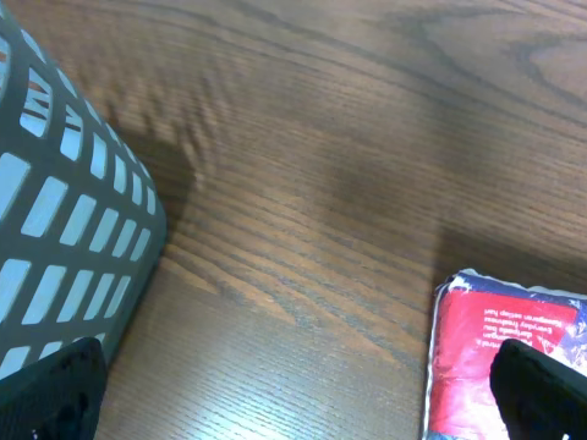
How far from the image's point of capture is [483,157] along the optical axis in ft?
0.950

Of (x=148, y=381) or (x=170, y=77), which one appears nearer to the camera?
(x=148, y=381)

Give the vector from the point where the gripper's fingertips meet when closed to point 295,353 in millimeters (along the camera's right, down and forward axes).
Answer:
(1, 57, 176)

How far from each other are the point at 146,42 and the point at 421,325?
1.075ft

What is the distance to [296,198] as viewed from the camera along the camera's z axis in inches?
11.77

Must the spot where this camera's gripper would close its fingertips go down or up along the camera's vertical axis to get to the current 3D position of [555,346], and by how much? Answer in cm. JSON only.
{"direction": "down", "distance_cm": 3.1}

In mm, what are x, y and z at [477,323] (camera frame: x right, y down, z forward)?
(99, 56, 211)

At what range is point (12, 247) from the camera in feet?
0.478

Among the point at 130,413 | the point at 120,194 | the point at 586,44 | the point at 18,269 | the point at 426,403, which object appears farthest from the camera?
the point at 586,44

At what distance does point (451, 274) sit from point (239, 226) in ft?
0.511

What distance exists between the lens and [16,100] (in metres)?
0.130

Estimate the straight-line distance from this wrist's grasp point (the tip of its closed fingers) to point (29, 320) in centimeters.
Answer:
13.4

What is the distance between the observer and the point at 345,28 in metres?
0.331

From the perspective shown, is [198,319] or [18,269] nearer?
[18,269]

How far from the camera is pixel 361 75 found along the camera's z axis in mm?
319

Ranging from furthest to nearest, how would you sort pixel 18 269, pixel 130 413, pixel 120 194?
pixel 130 413 > pixel 120 194 > pixel 18 269

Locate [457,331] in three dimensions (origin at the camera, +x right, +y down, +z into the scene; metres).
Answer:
(0.090, 0.061, 0.215)

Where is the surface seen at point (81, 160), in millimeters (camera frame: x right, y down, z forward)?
(-91, -26, 171)

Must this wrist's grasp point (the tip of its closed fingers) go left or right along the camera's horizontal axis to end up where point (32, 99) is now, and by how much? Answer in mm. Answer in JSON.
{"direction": "left", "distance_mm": 92}

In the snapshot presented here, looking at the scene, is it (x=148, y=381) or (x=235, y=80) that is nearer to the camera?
(x=148, y=381)

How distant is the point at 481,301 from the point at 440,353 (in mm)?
37

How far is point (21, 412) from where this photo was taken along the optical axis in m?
0.069

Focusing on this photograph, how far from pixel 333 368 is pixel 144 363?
0.133 metres

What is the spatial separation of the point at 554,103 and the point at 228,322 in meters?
0.291

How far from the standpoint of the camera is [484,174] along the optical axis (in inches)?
11.27

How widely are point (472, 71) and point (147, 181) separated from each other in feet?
0.840

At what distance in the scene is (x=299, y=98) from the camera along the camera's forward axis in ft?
1.050
